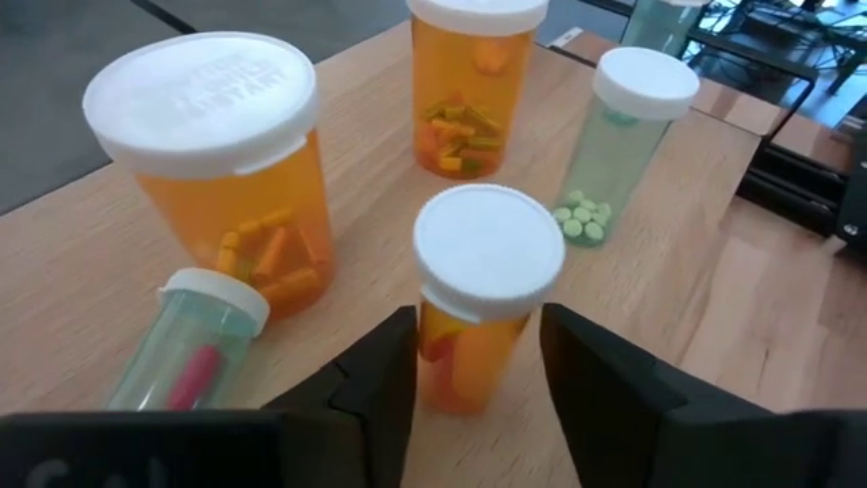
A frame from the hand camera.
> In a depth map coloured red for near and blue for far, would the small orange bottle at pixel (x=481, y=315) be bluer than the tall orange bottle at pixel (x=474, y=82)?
no
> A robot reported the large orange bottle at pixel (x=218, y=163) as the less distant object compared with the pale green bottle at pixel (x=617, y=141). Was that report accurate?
yes
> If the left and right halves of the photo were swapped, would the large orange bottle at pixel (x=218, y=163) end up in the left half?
no
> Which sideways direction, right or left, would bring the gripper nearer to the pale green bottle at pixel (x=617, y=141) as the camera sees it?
right
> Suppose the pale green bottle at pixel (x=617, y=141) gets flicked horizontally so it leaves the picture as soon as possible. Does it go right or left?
right
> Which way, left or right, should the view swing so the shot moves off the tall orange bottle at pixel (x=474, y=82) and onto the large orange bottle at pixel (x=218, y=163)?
left
